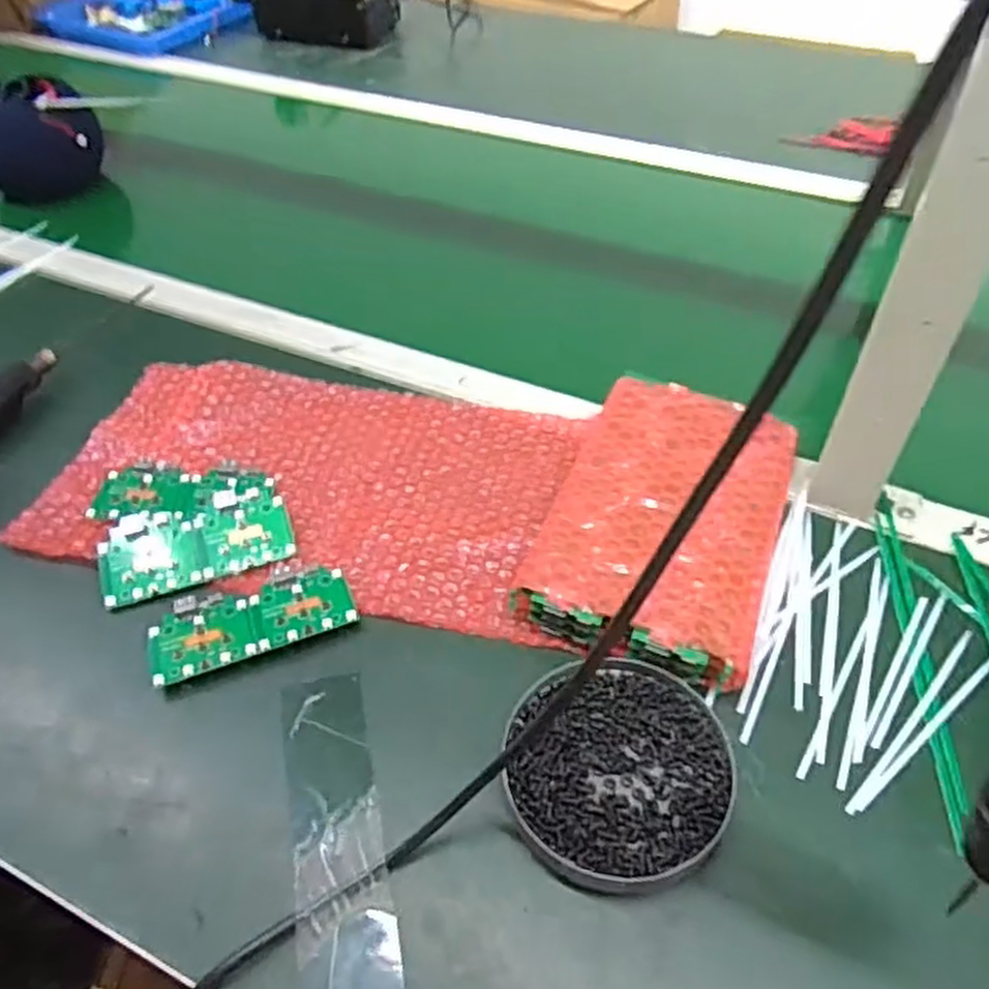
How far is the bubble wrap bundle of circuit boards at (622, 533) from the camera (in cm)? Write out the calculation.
Edges: (713, 397), (628, 656)
Physical size ≈ 17.1 cm
Apparent size = √((713 − 628)² + (656 − 397)²) = 273 px
Focal length ≈ 810 px
Distance = focal length × physical size / apparent size = 810 × 17.1 / 273 = 50.7 cm
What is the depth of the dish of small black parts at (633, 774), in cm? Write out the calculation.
Edges: (617, 657), (617, 893)
Physical size ≈ 12.0 cm
Apparent size = 893 − 657 = 236 px
Distance = focal length × physical size / apparent size = 810 × 12.0 / 236 = 41.2 cm
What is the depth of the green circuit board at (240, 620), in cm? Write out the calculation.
Edges: (148, 657), (350, 588)
Physical size ≈ 12.7 cm
Apparent size = √((350 − 148)² + (657 − 588)²) = 213 px
Distance = focal length × physical size / apparent size = 810 × 12.7 / 213 = 48.3 cm
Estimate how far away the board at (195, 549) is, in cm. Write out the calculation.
Edges: (97, 571), (290, 516)
Physical size ≈ 12.8 cm
Apparent size = √((290 − 97)² + (571 − 516)²) = 201 px
Distance = focal length × physical size / apparent size = 810 × 12.8 / 201 = 51.6 cm
